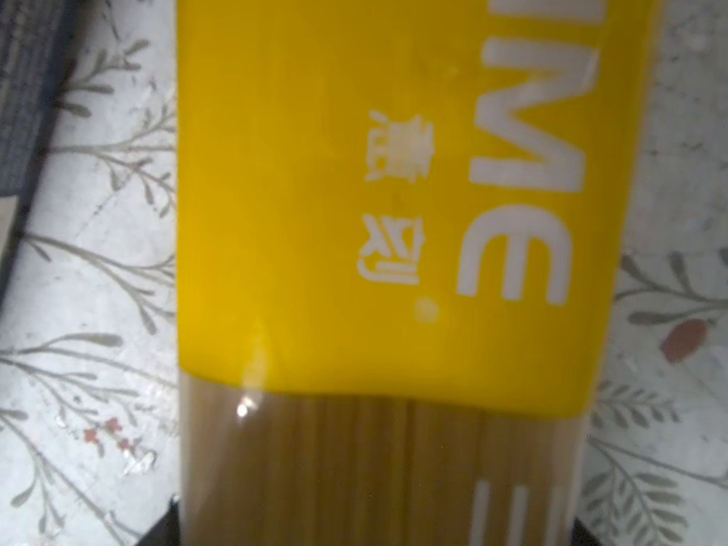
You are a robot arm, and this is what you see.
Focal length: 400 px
[request] Say the depth of point (88, 4). No need to be exact. Spell it out.
[reply] Eight centimetres.
[request] Depth to point (690, 38), please. No need to be exact. Spell it out.
[reply] Eight centimetres.
[request] Can you tell if point (109, 240) is more than 20 centimetres away from the camera? Reply YES or NO.
[reply] NO.
[request] From where this photo was taken, how far away is point (151, 418)? No need to be exact. Spell it out.
[reply] Ten centimetres.
[request] Are the camera and point (66, 545) separated by more than 5 centimetres? Reply YES or NO.
[reply] YES.
[request] Is the camera more than 4.3 centimetres away from point (69, 176)? Reply YES or NO.
[reply] YES.
